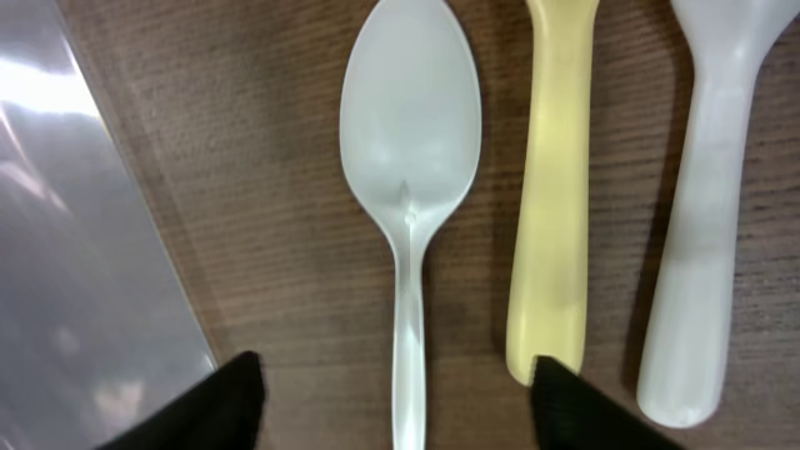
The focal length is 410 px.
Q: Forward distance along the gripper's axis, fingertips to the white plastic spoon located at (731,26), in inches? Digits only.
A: 0.9
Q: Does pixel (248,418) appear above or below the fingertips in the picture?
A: below
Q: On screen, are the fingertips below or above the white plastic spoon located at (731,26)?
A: below
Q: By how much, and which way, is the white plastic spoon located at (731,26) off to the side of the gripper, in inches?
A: 2.8 to the right
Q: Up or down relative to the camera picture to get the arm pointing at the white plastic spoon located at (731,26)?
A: up
